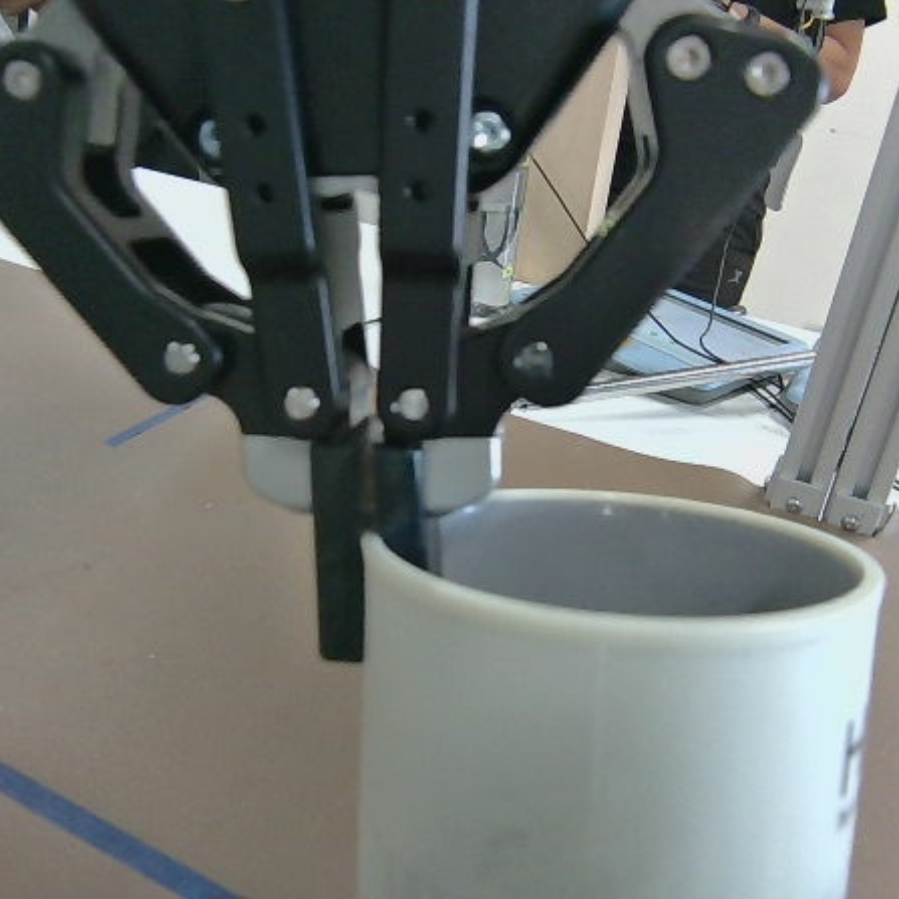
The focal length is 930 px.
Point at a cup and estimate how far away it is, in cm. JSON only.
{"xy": [614, 708], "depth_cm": 10.4}
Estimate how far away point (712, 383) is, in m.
0.958
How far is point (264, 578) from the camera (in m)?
0.464
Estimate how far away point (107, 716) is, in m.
0.372
